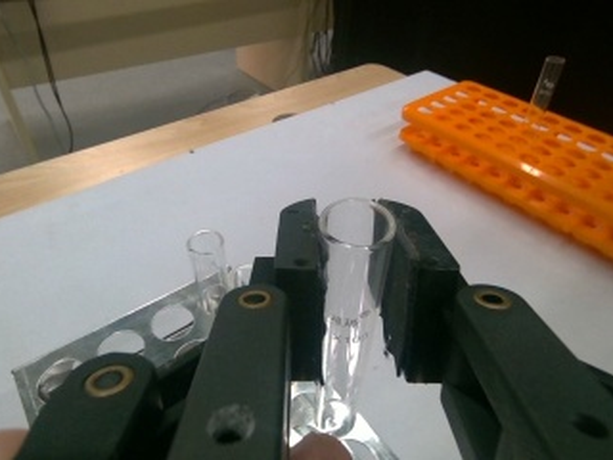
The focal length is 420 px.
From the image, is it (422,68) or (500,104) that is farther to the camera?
(422,68)

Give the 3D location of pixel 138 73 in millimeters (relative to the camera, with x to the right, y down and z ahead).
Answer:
(-845, -788, 2070)

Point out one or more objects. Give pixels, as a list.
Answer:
- clear glass tube (351, 288)

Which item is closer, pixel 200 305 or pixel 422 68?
pixel 200 305

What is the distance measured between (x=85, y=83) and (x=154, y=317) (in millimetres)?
2159

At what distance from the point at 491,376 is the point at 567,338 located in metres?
0.268

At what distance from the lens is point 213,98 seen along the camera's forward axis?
1909mm

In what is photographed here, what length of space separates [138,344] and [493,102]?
1.368ft

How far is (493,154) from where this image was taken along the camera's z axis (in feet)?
1.199

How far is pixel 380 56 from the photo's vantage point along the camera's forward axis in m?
1.395

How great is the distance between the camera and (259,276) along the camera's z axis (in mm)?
90

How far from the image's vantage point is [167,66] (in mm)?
2157

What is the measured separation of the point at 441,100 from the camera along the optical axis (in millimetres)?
436

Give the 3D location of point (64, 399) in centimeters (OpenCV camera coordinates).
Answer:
(-3.3, 2.3, 5.6)

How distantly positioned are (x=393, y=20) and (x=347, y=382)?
1420 mm

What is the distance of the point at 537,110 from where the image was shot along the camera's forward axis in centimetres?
42.4

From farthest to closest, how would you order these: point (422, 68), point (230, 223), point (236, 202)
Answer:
1. point (422, 68)
2. point (236, 202)
3. point (230, 223)

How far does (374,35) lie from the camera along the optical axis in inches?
53.65
